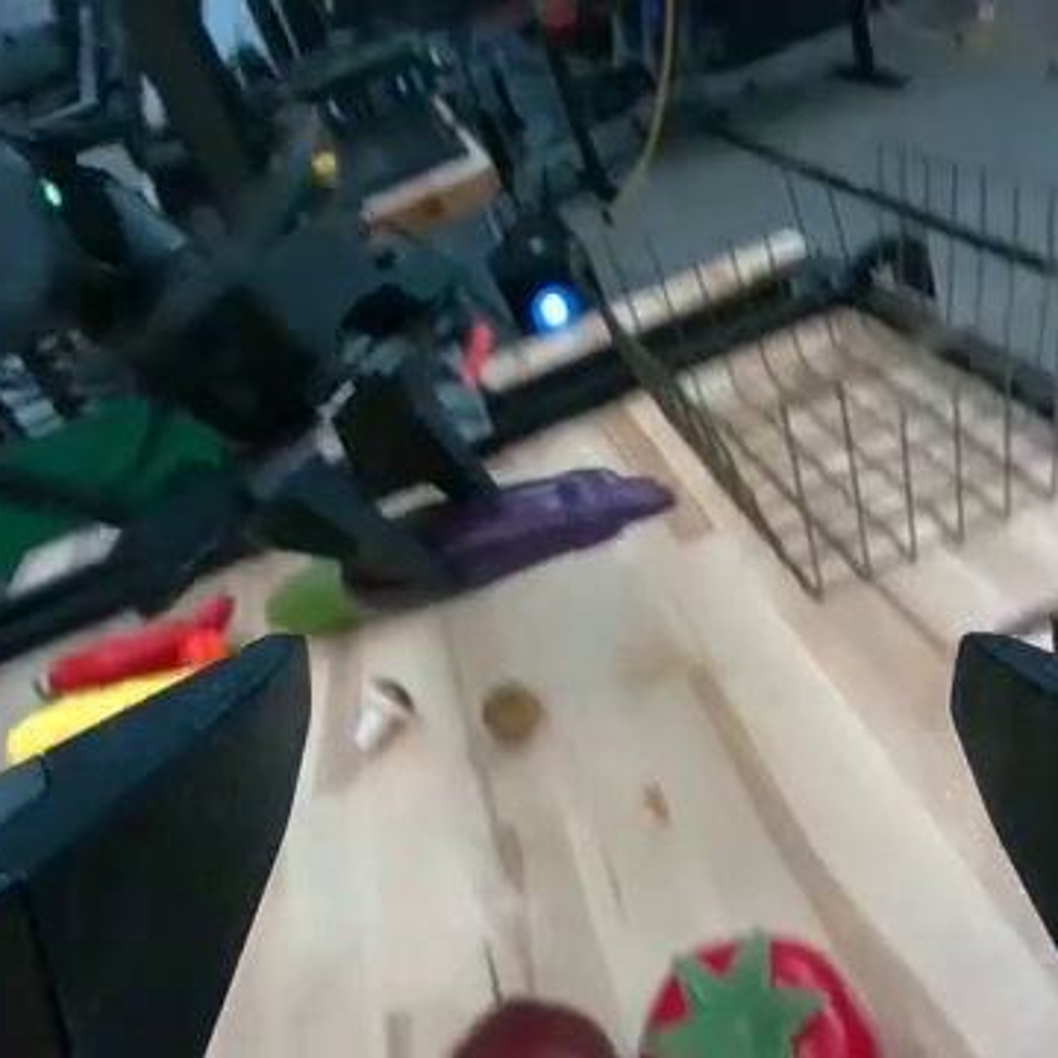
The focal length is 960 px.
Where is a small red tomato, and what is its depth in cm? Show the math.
Position in the image: (756, 1000)
Edges: (656, 994), (853, 994)
Apparent span = 853 - 656 = 197 px
True span ~ 5.4 cm
Distance from the camera = focal length * true span / apparent span = 960 * 5.4 / 197 = 26.3 cm
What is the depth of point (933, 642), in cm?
42.2
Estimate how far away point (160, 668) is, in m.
0.597
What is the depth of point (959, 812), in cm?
35.1
